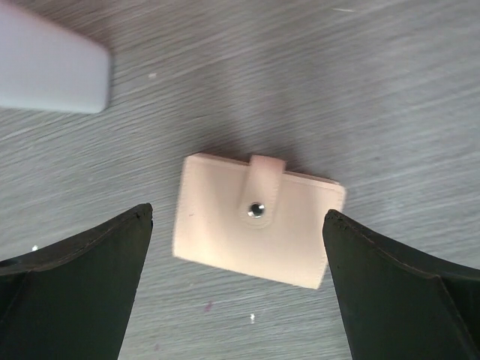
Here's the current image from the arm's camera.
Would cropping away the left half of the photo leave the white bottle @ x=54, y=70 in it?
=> no
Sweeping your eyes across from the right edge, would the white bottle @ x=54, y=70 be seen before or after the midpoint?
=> after
